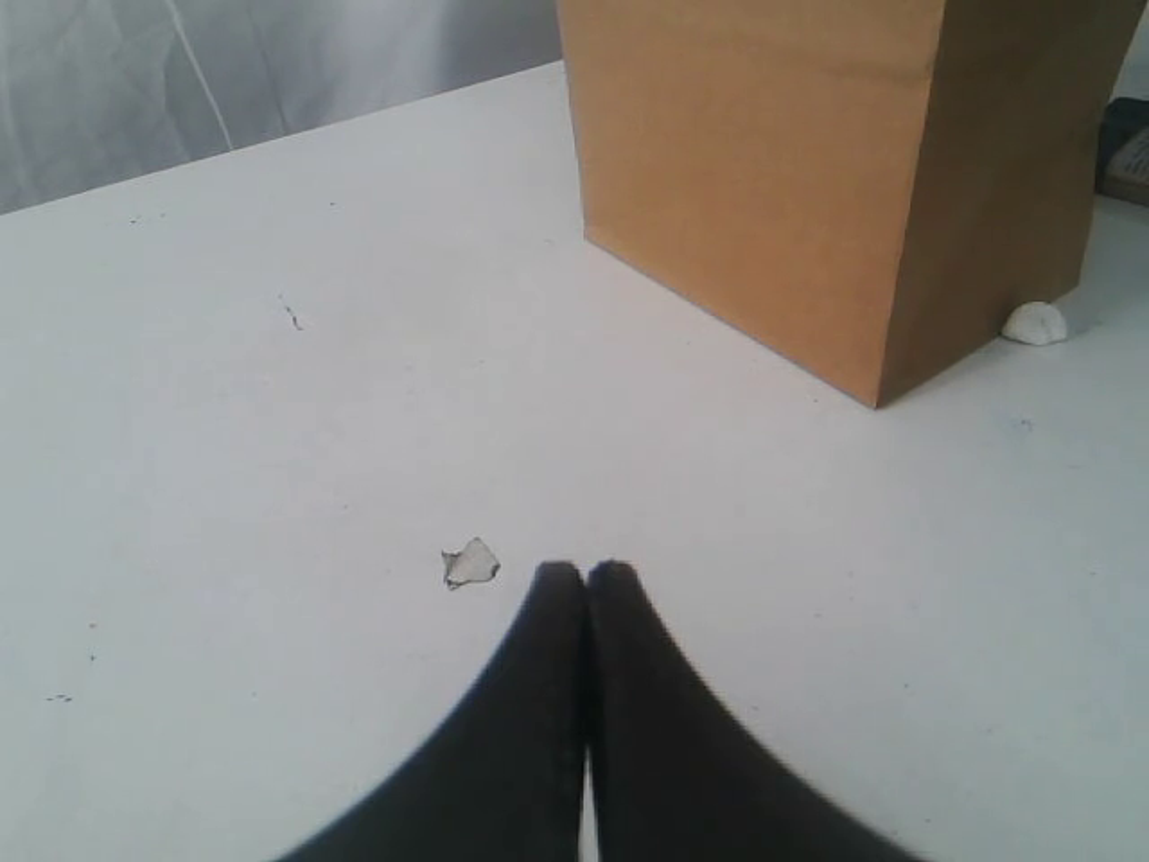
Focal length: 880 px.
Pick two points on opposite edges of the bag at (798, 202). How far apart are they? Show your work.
Physical span ≈ 23.4 cm
Opposite edges: (584, 202), (1090, 202)
Span in pixels = 1090 - 584 = 506 px
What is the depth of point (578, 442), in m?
0.370
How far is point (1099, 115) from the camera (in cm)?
35.1
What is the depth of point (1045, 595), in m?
0.284
